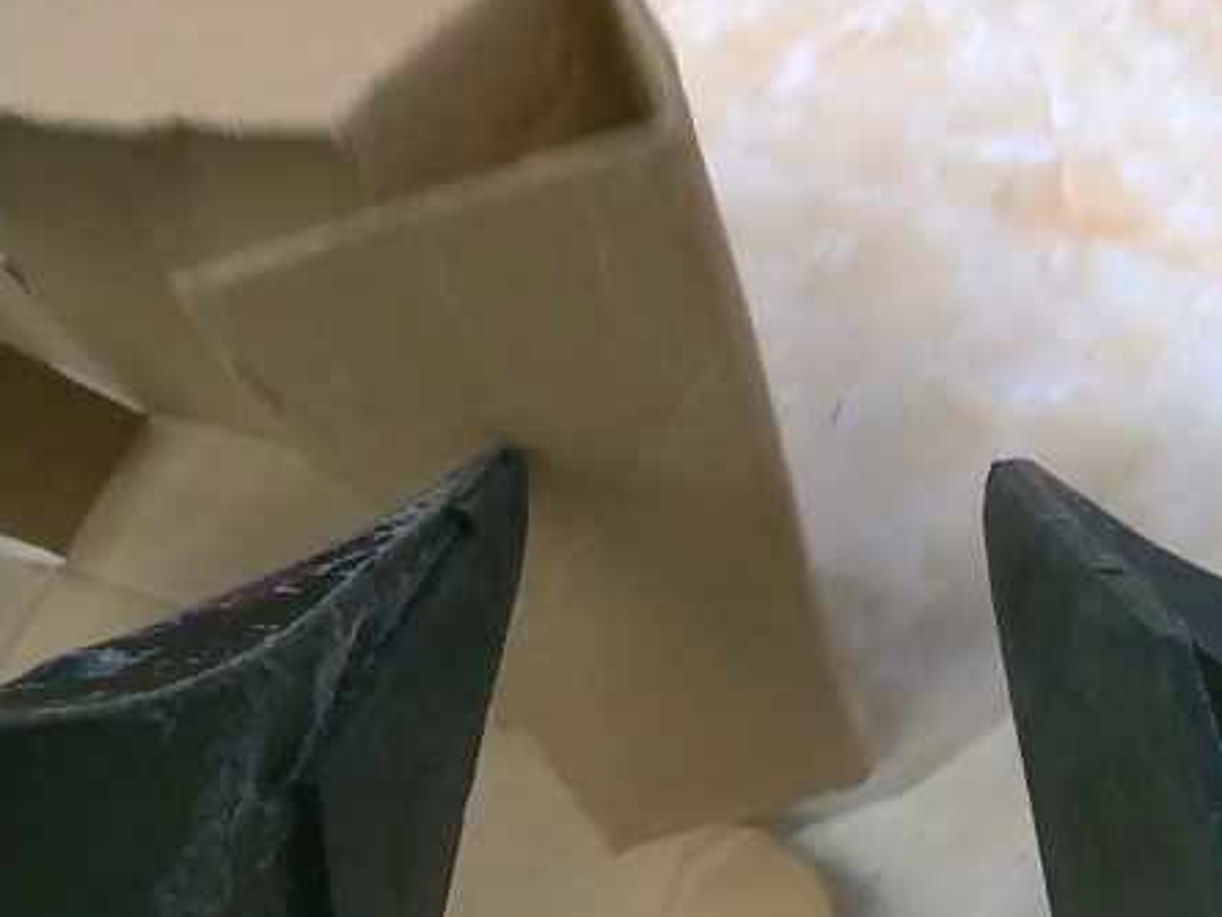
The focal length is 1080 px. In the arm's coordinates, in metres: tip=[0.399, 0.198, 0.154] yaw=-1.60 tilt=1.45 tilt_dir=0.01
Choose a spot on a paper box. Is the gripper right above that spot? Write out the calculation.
Paper box: pixel (419, 262)
Going straight down, the gripper lands at: (800, 579)
Offset right in the picture ≈ -0.027 m
Offset up in the picture ≈ 0.013 m
Picture right, in the arm's axes = (cos(yaw), sin(yaw)) = (cos(-1.60), sin(-1.60)) = (-0.029, -1.000)
Picture up, in the arm's axes = (-sin(yaw), cos(yaw)) = (1.000, -0.029)
Move = offset right × picture right + offset up × picture up = -0.027 × (-0.029, -1.000) + 0.013 × (1.000, -0.029) = (0.014, 0.027) m
Target = tip + move = (0.399, 0.198) + (0.014, 0.027) = (0.413, 0.225) m
Distance to move = √(0.014² + 0.027²) = 0.030 m
Lined up (within 0.02 m)? 0.030 ≥ 0.02, so no
